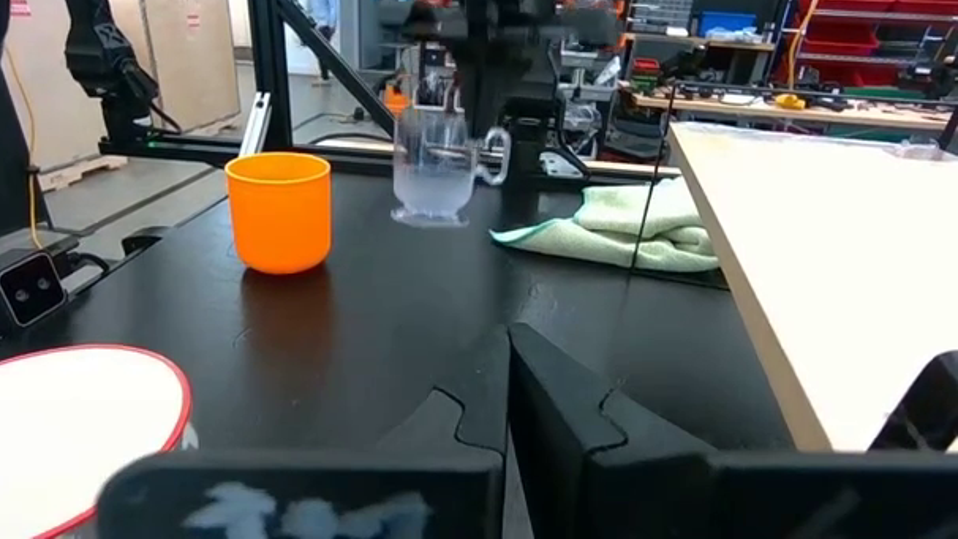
From the camera's view, to reach the light green cloth seen at [595, 237], which way must the orange handled mug travel horizontally?
=> Right.
Assess: does a 18 centimetres forward motion of the gripper leave the fingertips short of the orange handled mug? Yes or no?
=> Yes.
Does pushing the gripper 22 centimetres ahead make its fingertips undershoot the light green cloth seen at [595, 237]? Yes or no?
=> Yes.
